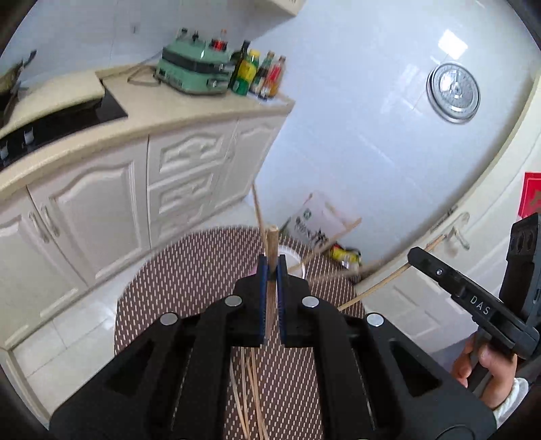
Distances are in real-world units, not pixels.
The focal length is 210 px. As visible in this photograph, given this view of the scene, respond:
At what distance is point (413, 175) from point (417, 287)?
0.566 m

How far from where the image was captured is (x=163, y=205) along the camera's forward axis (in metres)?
0.807

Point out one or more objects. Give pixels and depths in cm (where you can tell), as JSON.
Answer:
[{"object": "round dotted table", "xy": [189, 277], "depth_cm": 36.6}, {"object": "wooden chopstick", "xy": [271, 244], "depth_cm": 12.8}, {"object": "white door", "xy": [473, 244]}]

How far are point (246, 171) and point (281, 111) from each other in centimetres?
42.2

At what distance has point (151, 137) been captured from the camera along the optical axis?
52.3cm

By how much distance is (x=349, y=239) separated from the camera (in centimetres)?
121.6

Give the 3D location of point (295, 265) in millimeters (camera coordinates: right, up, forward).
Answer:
(42, -98, 359)

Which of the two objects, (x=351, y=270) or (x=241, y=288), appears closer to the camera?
(x=241, y=288)

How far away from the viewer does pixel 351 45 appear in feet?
2.429

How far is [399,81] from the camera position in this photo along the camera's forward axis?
2.311ft

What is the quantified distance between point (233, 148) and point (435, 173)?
1.008 meters

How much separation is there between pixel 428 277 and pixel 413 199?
410 millimetres

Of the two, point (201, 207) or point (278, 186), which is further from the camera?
point (278, 186)

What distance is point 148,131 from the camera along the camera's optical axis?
491mm

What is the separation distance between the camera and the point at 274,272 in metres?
0.127

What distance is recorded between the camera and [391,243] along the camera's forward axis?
3.508ft

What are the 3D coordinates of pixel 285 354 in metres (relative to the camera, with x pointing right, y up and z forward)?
(0.025, -0.276, 0.330)

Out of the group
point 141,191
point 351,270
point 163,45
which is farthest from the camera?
point 351,270
